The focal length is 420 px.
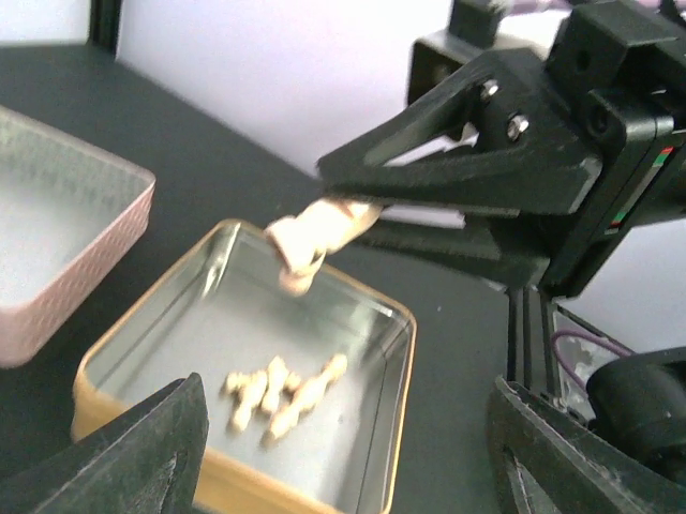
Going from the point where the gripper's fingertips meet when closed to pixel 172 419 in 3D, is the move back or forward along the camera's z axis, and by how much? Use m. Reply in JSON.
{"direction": "back", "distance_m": 0.017}

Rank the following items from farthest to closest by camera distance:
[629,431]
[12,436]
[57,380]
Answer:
1. [629,431]
2. [57,380]
3. [12,436]

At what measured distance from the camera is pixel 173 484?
0.081 meters

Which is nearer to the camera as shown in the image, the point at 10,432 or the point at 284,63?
the point at 10,432

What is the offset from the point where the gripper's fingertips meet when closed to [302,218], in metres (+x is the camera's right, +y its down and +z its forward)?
(-0.014, -0.046, 0.038)

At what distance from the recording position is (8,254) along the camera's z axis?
0.299 m

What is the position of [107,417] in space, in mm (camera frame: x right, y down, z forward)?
(-116, 77, 204)

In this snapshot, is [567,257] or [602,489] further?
[567,257]

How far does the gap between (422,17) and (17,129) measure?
1.439ft

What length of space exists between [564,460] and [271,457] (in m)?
0.244

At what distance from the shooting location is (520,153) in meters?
0.121

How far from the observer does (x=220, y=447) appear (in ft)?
0.859

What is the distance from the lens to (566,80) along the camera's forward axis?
0.431 feet

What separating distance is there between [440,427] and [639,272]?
39.5 centimetres

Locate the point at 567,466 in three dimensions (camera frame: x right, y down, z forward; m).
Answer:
(0.033, 0.031, 0.061)

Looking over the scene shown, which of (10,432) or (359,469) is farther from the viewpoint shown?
(359,469)

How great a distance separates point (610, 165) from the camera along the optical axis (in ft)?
0.374

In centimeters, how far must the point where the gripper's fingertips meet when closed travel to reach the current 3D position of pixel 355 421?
24.2

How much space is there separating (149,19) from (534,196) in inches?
27.24

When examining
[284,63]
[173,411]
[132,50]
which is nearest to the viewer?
[173,411]

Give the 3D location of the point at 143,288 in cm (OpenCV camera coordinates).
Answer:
(-15.9, 2.3, 33.0)

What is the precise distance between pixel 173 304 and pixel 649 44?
31.4 cm

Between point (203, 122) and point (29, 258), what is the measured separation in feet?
1.077

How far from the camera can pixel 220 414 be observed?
278mm

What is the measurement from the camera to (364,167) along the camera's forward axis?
5.33 inches

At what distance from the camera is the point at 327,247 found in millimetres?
135

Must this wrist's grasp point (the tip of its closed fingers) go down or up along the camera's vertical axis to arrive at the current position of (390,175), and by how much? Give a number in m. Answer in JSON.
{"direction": "up", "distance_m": 0.060}
